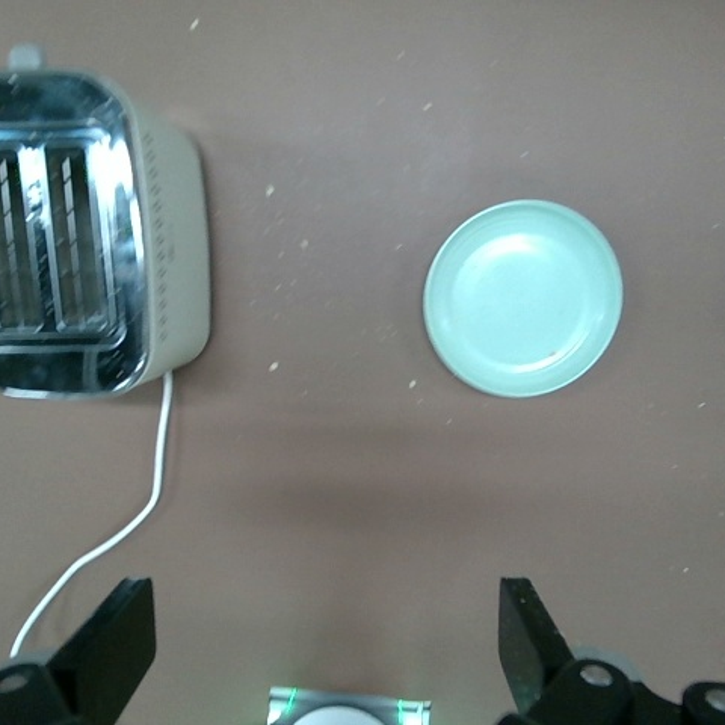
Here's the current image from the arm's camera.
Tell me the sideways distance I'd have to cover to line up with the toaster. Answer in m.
left 0.221
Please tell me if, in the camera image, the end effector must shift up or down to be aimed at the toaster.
up
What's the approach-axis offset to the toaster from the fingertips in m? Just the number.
0.306
